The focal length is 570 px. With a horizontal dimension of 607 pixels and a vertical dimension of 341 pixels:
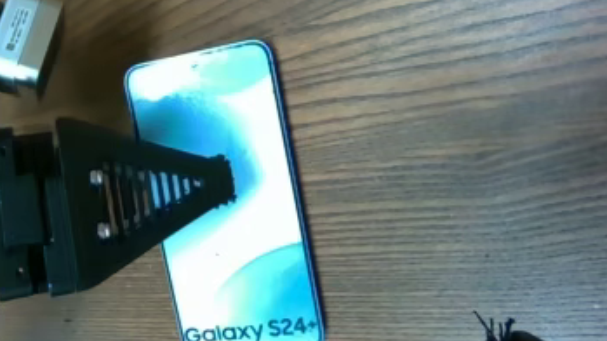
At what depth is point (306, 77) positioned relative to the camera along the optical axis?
0.887 ft

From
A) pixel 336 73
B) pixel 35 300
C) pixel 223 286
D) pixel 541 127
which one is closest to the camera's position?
pixel 541 127

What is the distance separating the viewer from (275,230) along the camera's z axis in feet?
0.945

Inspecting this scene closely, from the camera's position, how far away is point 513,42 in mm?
233

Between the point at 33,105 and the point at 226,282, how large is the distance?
0.575ft

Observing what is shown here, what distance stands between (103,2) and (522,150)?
22.9cm

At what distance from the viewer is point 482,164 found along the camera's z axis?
249 millimetres

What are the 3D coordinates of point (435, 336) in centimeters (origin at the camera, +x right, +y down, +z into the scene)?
(6.0, 7.7, 27.7)

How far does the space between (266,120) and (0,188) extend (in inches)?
4.96

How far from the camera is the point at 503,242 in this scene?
25.4 cm

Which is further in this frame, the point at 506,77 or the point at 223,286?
the point at 223,286

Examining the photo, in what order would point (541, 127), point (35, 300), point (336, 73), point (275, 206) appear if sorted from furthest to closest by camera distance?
1. point (35, 300)
2. point (275, 206)
3. point (336, 73)
4. point (541, 127)

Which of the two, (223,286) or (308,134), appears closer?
(308,134)

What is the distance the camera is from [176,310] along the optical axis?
32.5cm

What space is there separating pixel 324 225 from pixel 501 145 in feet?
0.295

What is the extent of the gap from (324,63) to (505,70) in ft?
0.251

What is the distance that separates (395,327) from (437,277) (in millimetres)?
35

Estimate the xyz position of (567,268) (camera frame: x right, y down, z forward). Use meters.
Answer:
(0.106, 0.040, 0.246)

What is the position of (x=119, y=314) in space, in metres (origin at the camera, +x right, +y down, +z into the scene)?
(-0.122, 0.095, 0.362)

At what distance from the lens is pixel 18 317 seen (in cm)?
40.9

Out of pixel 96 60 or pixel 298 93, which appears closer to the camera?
pixel 298 93

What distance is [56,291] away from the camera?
203 millimetres

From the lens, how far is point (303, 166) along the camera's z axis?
28.2cm
